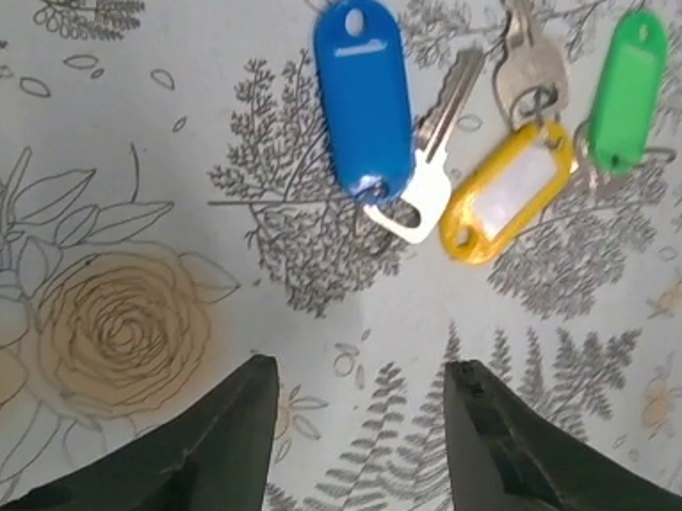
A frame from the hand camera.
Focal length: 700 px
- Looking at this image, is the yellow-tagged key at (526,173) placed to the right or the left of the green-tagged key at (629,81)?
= left
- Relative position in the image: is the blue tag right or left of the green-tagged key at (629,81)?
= left
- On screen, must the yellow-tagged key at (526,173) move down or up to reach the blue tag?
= up
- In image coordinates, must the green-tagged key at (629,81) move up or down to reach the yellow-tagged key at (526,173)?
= down
